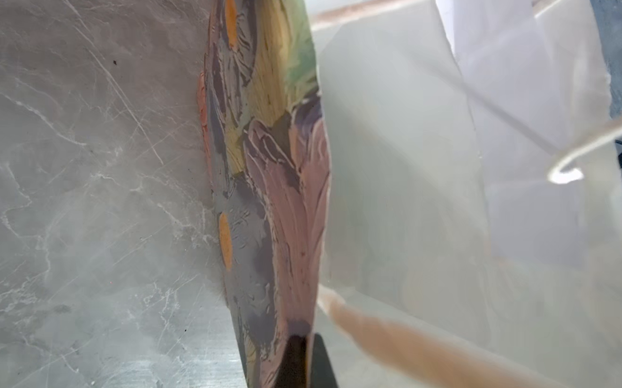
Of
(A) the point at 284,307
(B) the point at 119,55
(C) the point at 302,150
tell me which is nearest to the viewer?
(C) the point at 302,150

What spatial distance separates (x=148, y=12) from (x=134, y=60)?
5.0 cm

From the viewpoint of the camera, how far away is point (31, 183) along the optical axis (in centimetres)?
27.0

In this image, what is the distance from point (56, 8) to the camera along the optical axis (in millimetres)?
281

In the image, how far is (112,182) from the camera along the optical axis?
0.292 meters

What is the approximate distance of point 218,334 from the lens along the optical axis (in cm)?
31.9

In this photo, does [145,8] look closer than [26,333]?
No

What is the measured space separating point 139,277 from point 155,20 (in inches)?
9.34

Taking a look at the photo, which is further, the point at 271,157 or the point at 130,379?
the point at 130,379

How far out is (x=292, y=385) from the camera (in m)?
0.076

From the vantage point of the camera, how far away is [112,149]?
293mm

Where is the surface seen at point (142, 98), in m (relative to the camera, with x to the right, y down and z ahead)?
(-0.165, -0.088, 0.303)

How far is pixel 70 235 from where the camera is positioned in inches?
11.00

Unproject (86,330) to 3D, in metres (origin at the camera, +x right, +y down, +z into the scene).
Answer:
(-0.195, 0.110, 0.281)

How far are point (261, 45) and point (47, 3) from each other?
326 millimetres

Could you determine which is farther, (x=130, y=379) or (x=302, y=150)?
(x=130, y=379)

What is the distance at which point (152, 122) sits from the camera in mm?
306

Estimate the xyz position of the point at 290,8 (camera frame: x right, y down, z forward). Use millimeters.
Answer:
(-5, -41, 72)

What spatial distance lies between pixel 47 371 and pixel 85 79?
0.238m

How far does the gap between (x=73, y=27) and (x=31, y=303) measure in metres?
0.232

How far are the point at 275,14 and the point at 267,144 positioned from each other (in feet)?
0.110

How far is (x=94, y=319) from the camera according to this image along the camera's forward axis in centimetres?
28.4

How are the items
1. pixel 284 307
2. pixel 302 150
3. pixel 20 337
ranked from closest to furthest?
pixel 302 150, pixel 284 307, pixel 20 337
